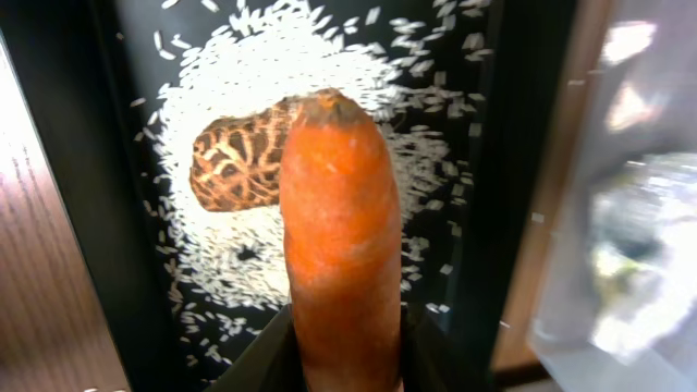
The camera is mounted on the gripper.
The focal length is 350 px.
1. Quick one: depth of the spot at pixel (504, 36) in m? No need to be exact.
0.16 metres
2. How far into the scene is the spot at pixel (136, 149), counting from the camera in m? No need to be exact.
0.15 metres
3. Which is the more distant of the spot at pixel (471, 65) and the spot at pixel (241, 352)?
the spot at pixel (241, 352)
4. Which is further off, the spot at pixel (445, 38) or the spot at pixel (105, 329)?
the spot at pixel (105, 329)
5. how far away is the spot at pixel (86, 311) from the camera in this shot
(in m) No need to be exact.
0.18 metres
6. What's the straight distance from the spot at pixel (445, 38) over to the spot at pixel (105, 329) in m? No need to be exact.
0.23 metres
